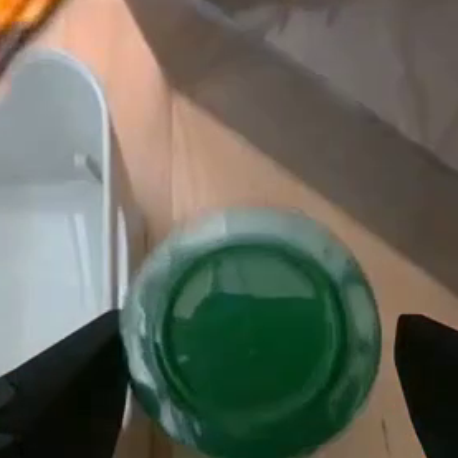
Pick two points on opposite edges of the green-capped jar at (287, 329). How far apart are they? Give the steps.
True size ≈ 4.4 cm
Endpoints: (128, 361), (377, 311)
Apparent size = √((377 - 128)² + (361 - 311)²) = 254 px
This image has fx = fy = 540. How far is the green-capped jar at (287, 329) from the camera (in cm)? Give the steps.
Distance from the camera = focal length × true size / apparent size = 540 × 4.4 / 254 = 9.4 cm
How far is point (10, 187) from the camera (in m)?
0.22
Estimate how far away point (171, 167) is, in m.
0.22
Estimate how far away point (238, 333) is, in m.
0.09
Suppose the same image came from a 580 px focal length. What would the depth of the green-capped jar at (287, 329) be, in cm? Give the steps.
Distance from the camera = focal length × true size / apparent size = 580 × 4.4 / 254 = 10.0 cm
